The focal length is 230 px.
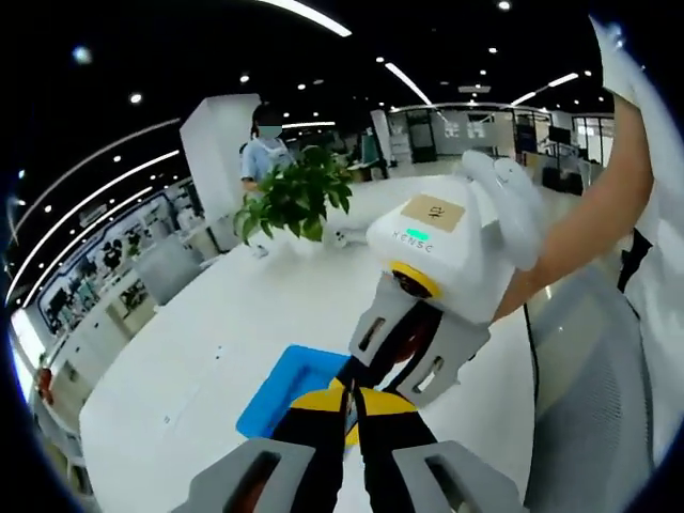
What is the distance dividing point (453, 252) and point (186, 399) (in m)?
0.527

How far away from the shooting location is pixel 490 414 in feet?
0.717

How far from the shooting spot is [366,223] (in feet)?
2.825

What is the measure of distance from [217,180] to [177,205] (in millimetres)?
1906

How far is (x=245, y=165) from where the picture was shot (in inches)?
48.69

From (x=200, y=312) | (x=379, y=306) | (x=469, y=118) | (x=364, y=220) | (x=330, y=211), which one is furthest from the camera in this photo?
(x=469, y=118)

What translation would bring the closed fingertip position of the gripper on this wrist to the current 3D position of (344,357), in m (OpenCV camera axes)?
(-0.018, 0.056, 0.191)

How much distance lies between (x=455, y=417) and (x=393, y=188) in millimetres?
1273

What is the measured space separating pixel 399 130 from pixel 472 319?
18.695 feet

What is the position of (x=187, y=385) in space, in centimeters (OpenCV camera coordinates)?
(-36.7, 23.9, 35.4)

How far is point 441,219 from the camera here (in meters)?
0.083

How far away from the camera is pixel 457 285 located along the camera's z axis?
0.251 ft

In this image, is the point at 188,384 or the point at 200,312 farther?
the point at 200,312

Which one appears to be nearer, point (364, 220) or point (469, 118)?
point (364, 220)

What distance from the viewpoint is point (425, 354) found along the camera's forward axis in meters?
0.129

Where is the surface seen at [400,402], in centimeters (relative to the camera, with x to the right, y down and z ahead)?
(2.0, 5.6, 8.8)

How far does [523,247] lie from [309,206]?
0.515m

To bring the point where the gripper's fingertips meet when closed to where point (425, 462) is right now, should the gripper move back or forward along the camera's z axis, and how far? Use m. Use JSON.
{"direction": "back", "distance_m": 0.069}

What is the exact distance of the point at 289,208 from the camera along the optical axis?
1.958 ft

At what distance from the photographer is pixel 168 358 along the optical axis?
43.3cm

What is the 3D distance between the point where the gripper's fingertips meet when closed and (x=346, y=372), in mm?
38

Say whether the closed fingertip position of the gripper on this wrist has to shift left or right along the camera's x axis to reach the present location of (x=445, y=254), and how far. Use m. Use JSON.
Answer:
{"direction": "right", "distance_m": 0.029}

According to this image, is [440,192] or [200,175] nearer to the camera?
[440,192]

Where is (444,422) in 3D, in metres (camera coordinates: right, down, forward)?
(0.116, 0.189, 0.232)

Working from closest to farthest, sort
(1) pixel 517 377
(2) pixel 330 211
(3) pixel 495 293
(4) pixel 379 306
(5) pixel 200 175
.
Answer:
(3) pixel 495 293 → (4) pixel 379 306 → (1) pixel 517 377 → (2) pixel 330 211 → (5) pixel 200 175

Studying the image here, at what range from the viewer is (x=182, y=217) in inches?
98.29

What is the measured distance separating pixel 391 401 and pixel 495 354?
294 mm
